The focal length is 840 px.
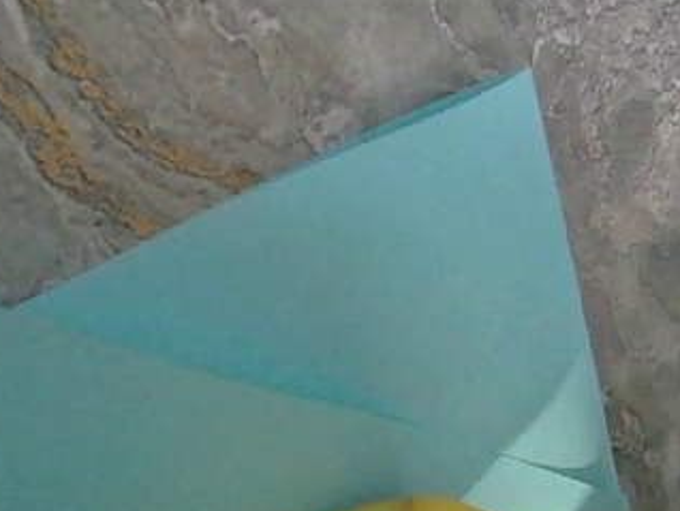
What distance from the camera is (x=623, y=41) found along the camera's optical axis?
0.112m

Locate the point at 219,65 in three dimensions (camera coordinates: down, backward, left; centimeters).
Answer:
(-1.8, -7.8, 1.1)

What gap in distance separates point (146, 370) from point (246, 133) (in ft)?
0.078

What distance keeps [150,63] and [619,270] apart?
72 millimetres

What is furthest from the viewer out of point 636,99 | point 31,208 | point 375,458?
point 636,99

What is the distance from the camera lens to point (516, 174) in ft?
0.323

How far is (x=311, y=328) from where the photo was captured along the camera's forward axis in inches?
3.36

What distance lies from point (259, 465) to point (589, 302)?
0.053 m

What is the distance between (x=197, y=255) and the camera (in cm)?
7.8

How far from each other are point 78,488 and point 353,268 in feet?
0.109

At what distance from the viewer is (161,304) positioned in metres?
0.076

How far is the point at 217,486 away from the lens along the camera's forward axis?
0.080 meters

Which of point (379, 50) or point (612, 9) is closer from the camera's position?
point (379, 50)

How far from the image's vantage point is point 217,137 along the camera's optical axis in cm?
7.8

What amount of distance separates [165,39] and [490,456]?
0.061m

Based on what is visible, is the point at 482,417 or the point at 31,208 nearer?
the point at 31,208

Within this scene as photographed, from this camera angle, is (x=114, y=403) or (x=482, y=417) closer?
(x=114, y=403)

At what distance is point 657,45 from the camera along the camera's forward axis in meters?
0.116

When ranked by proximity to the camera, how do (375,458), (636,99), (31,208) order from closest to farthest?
(31,208) < (375,458) < (636,99)

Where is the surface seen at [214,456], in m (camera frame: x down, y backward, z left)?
(0.019, -0.080, 0.012)

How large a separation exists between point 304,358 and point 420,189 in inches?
0.86

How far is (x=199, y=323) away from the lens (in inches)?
3.09

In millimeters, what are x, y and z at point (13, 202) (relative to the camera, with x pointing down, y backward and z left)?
(-4, -69, 26)
